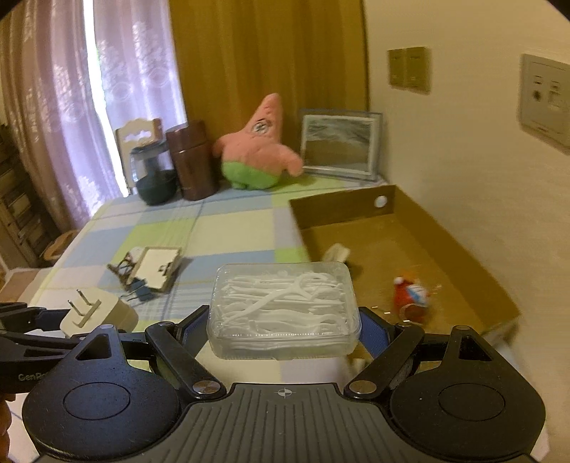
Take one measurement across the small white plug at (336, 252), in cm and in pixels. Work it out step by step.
Physical size ≈ 3.8 cm
Edge pixels: (324, 252), (350, 253)
Size in pixels = √((350 - 324)² + (253 - 252)²) = 26 px
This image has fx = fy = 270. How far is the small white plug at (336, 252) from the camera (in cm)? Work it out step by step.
Depth = focal length · physical size / size in pixels = 270 · 3.8 / 26 = 39.5 cm
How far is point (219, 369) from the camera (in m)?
0.282
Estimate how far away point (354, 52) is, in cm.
55.0
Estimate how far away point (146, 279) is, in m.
0.413
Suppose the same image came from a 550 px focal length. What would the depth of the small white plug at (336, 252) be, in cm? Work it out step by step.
Depth = focal length · physical size / size in pixels = 550 · 3.8 / 26 = 80.4 cm
